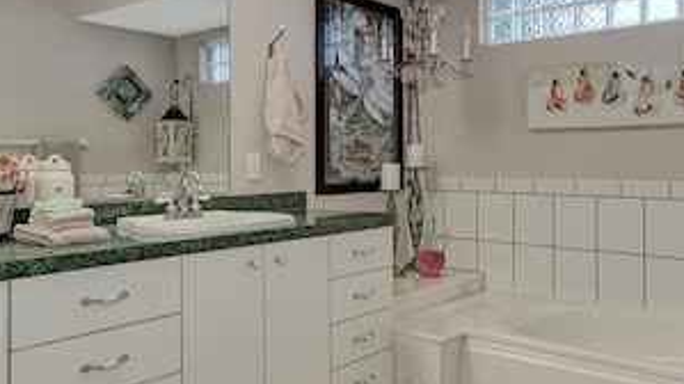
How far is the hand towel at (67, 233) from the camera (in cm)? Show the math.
Endpoints: (13, 234), (110, 234)
Physical size ~ 27.3 cm
Apparent size = 110 - 13 = 97 px
Focal length ~ 620 px
Distance = focal length * physical size / apparent size = 620 * 27.3 / 97 = 174.5 cm
